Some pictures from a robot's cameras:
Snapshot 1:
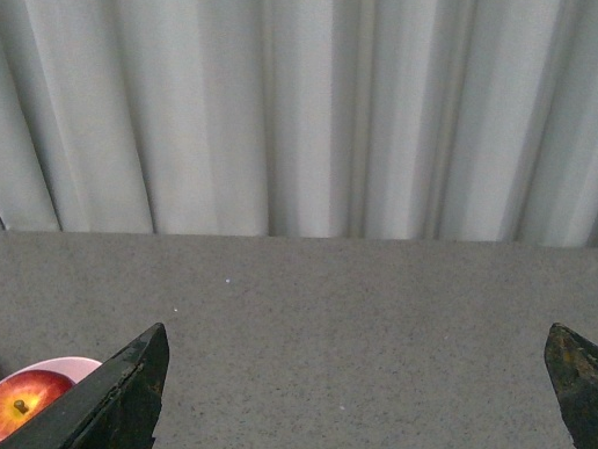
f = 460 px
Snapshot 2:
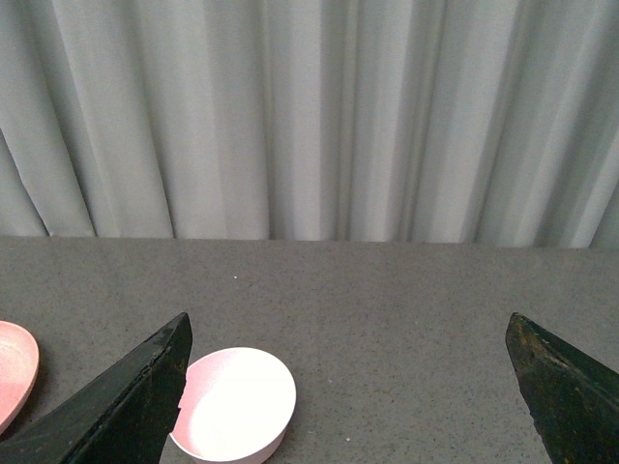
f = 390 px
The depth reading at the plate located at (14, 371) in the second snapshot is 17.1 inches.
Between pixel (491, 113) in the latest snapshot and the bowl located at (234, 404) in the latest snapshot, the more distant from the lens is pixel (491, 113) in the latest snapshot.
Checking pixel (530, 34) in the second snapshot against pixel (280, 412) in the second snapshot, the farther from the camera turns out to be pixel (530, 34) in the second snapshot.
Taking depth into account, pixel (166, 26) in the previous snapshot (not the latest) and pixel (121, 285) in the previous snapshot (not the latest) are 13.0 inches apart.
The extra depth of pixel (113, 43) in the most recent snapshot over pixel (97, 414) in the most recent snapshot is 18.2 inches.
